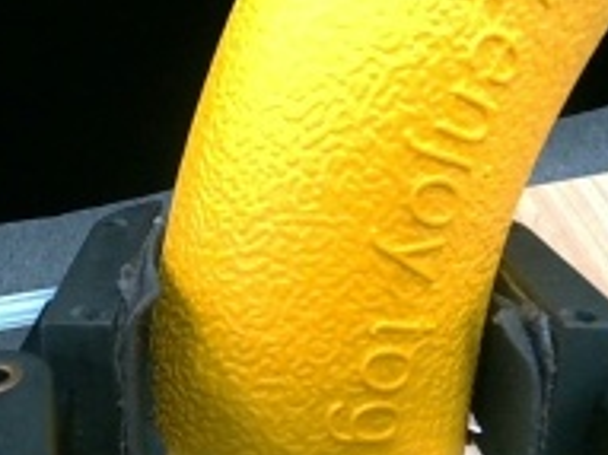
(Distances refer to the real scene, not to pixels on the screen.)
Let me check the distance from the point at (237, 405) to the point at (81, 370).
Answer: 1.8cm
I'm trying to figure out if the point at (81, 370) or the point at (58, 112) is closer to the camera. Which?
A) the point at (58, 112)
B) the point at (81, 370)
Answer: B
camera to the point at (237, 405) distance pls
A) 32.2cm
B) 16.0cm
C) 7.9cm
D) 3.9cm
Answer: C
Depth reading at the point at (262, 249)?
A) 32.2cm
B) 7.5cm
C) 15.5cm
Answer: B
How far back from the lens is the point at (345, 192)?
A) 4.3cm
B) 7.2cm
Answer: B
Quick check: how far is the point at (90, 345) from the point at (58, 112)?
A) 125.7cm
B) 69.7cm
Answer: A
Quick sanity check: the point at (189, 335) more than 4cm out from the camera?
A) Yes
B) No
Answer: A
